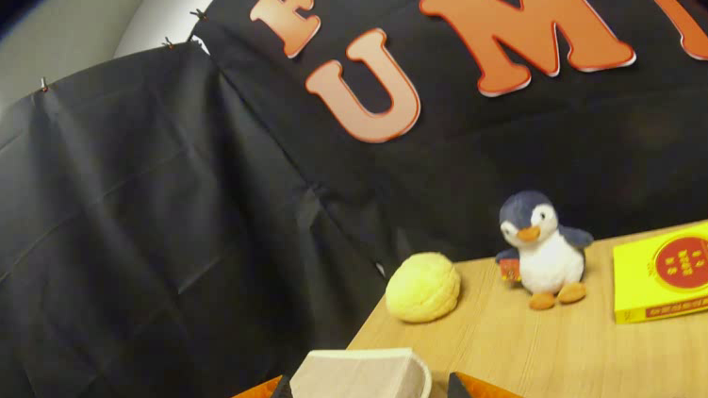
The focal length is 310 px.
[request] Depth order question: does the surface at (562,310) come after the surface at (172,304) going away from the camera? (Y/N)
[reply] N
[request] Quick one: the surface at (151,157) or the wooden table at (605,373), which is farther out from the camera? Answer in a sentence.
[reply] Of the wooden table at (605,373) and the surface at (151,157), the one farther from the camera is the surface at (151,157).
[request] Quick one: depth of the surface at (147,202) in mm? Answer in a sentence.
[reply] Relative to the camera, the surface at (147,202) sits at a depth of 781 mm.
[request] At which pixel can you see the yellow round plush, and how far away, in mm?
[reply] (422,287), 578 mm
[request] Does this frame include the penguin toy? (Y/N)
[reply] Y
